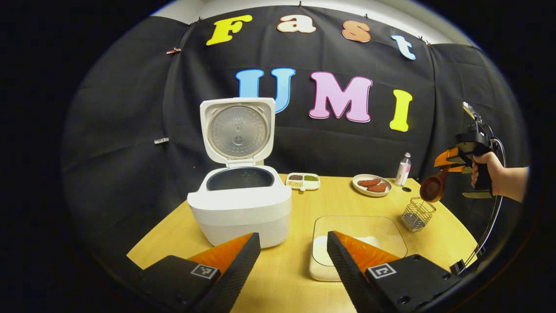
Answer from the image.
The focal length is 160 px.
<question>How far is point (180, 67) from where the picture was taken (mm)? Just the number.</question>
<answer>725</answer>
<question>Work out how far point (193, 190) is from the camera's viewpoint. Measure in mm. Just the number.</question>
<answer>985</answer>
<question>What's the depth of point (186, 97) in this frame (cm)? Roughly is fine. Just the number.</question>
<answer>81</answer>
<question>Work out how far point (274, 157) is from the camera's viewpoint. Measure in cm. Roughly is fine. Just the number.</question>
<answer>89</answer>
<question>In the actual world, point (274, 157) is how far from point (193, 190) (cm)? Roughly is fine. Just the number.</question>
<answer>66</answer>
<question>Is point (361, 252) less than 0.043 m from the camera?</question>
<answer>no</answer>
